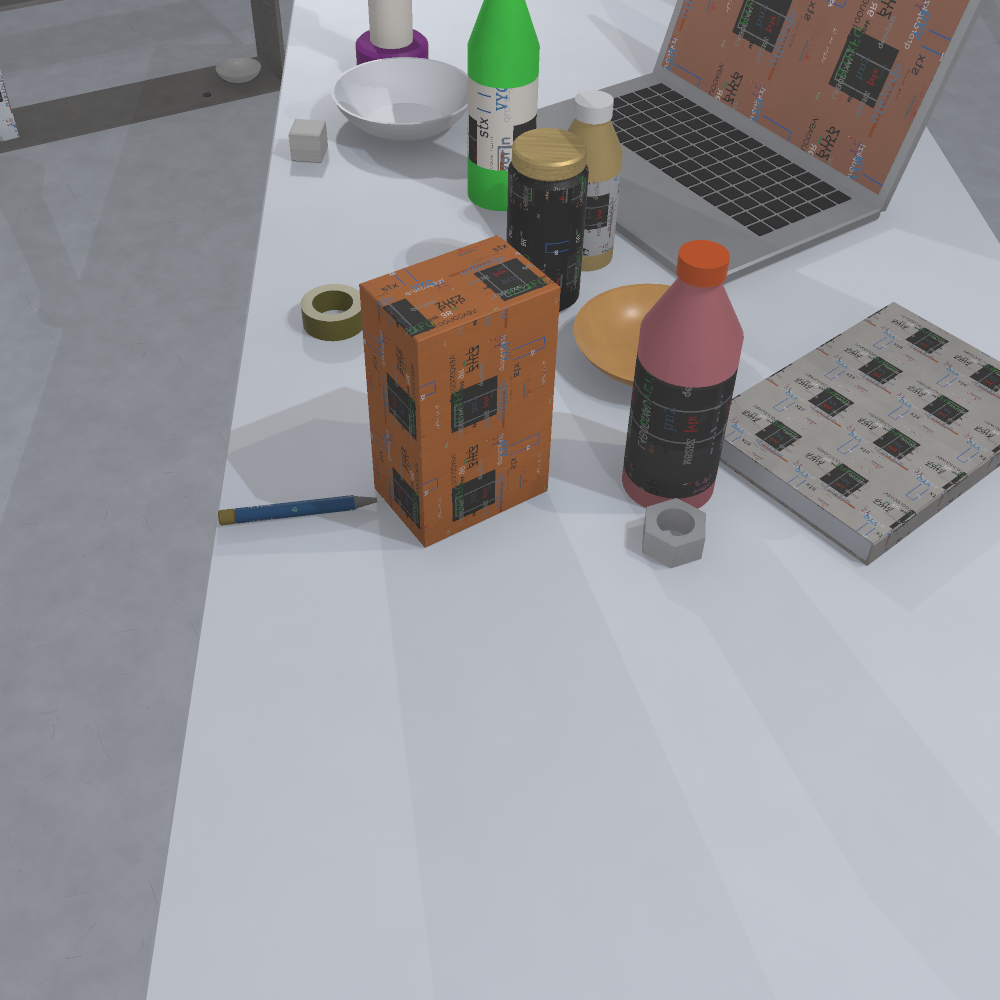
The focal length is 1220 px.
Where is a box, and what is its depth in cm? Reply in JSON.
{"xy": [460, 385], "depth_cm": 71.4}
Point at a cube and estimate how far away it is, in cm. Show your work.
Pixel: (308, 140)
Opposite edges: (308, 120), (308, 161)
Size in the image = 161 - 120 = 41 px
Physical size ≈ 3.7 cm
Depth = focal length * physical size / size in the image = 1220 * 3.7 / 41 = 110.1 cm
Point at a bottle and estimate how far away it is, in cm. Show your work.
Pixel: (683, 383)
Opposite edges: (635, 368), (734, 381)
Size in the image = sqrt((734 - 635)^2 + (381 - 368)^2) = 100 px
Physical size ≈ 6.1 cm
Depth = focal length * physical size / size in the image = 1220 * 6.1 / 100 = 74.4 cm
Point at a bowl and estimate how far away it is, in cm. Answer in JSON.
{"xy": [402, 97], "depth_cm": 121.5}
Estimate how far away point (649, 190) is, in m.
1.089
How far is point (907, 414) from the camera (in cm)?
86.3
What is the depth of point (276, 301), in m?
0.980
